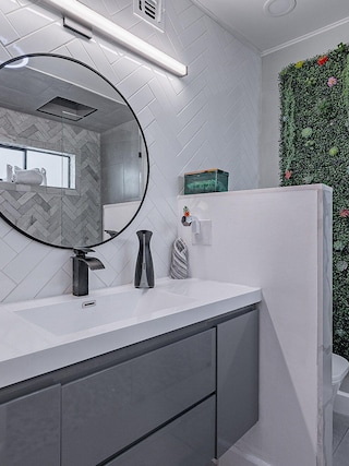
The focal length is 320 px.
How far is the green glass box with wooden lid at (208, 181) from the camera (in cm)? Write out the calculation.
Edge pixels: (183, 183), (228, 179)
Physical size ≈ 26.0 cm
Size in pixels = √((228 - 183)² + (183 - 179)²) = 45 px
Distance = focal length × physical size / size in pixels = 320 × 26.0 / 45 = 184.9 cm
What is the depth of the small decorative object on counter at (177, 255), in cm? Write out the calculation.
Edge pixels: (179, 237), (179, 279)
Physical size ≈ 23.4 cm
Size in pixels = 279 - 237 = 42 px
Distance = focal length × physical size / size in pixels = 320 × 23.4 / 42 = 178.3 cm
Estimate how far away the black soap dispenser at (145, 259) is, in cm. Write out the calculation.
Edge pixels: (144, 229), (144, 288)
Physical size ≈ 28.1 cm
Size in pixels = 288 - 229 = 59 px
Distance = focal length × physical size / size in pixels = 320 × 28.1 / 59 = 152.4 cm
